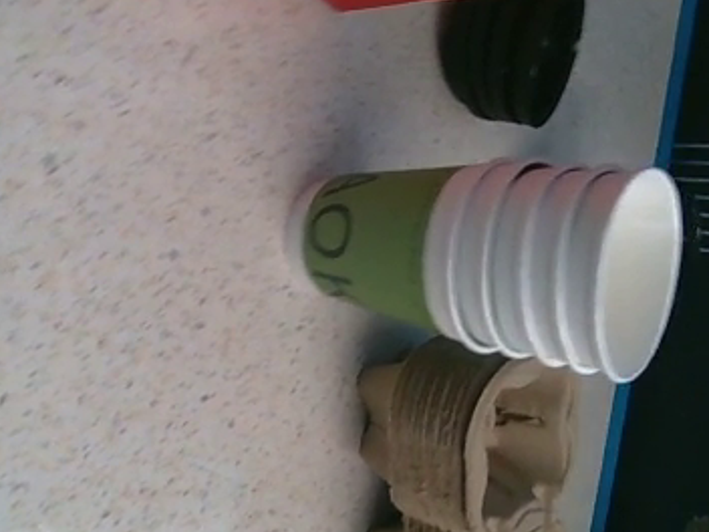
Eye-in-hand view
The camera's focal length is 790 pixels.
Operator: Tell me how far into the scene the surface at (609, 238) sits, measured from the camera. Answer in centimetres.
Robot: Estimated at 29.4 cm.
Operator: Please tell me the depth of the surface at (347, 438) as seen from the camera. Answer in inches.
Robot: The surface at (347, 438) sits about 18.5 in away.
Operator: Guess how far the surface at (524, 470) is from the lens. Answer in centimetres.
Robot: 47.3 cm, roughly.
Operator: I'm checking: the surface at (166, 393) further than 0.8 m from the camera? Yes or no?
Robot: no
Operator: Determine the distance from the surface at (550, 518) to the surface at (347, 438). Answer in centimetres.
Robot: Close to 13.0 cm.
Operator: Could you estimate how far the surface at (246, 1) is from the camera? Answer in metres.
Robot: It's about 0.370 m away.
